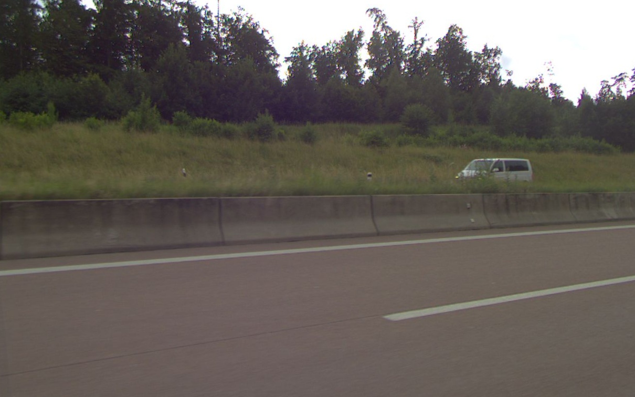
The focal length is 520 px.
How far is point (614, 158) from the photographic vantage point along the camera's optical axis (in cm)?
6818

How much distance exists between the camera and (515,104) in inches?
3093

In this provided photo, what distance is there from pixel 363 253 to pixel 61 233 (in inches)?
187

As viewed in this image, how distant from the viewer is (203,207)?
9.06 metres

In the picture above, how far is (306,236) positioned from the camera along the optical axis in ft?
32.8

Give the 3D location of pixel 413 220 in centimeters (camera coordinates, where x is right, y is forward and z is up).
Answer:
(211, 1178, -46)

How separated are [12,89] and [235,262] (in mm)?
55321

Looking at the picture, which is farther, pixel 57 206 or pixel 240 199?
pixel 240 199

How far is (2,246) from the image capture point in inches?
283

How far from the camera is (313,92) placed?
6755 centimetres

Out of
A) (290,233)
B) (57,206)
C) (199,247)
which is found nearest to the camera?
(57,206)

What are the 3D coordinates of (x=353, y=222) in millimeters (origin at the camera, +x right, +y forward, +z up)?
(732, 10852, -467)

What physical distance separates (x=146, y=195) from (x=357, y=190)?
15.2 ft

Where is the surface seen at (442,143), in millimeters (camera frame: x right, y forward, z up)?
(12777, 54267, 5480)

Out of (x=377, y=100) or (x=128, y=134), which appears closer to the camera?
(x=128, y=134)

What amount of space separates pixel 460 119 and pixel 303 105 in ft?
68.8

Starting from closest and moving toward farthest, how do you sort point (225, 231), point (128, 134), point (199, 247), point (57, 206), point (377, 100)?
point (57, 206) → point (199, 247) → point (225, 231) → point (128, 134) → point (377, 100)

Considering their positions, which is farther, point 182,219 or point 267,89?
point 267,89

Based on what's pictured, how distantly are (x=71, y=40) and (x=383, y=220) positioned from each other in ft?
257

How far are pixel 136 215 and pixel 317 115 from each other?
69911mm

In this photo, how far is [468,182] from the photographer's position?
13.3 m

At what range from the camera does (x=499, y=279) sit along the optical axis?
6843 millimetres

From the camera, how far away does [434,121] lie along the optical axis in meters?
72.8
